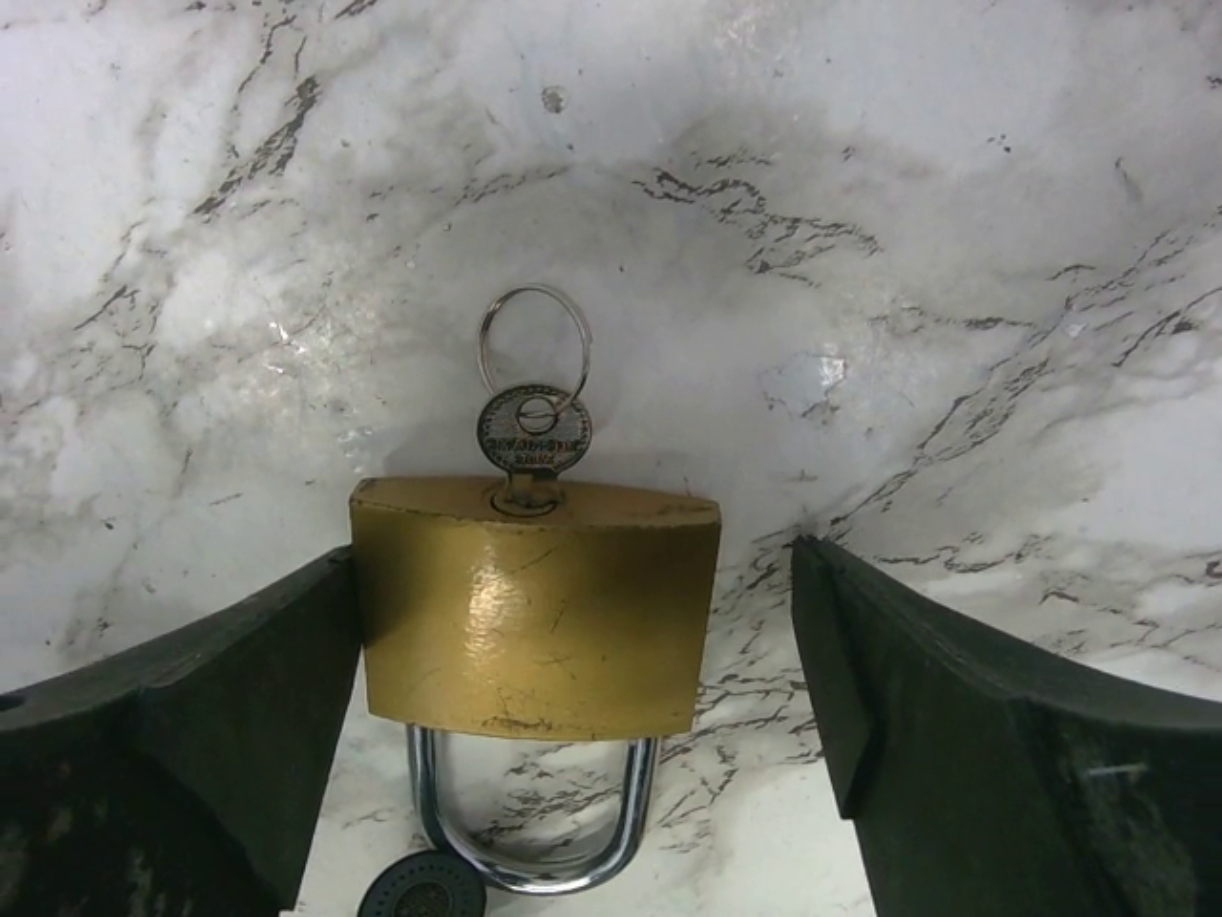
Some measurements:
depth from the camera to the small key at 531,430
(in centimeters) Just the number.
13.6
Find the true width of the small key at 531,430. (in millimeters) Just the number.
19
